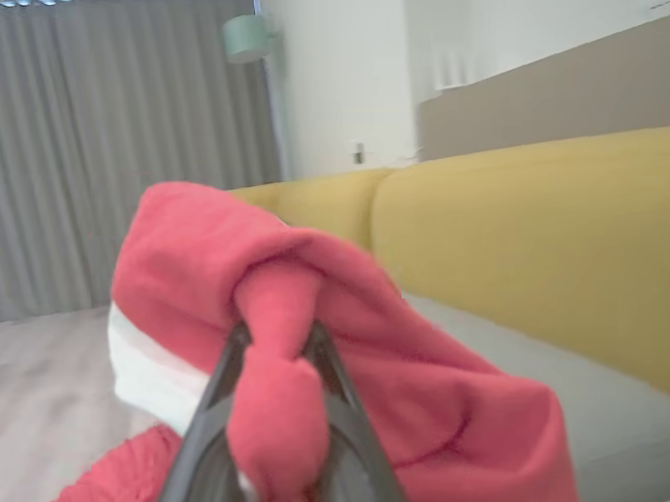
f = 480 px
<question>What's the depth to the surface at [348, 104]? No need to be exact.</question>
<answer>236 cm</answer>
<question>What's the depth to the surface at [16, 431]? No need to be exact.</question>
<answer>141 cm</answer>
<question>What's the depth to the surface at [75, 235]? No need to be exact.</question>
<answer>312 cm</answer>
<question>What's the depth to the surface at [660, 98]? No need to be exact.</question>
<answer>103 cm</answer>
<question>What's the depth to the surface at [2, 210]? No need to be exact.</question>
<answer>295 cm</answer>
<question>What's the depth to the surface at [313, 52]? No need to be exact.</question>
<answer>266 cm</answer>
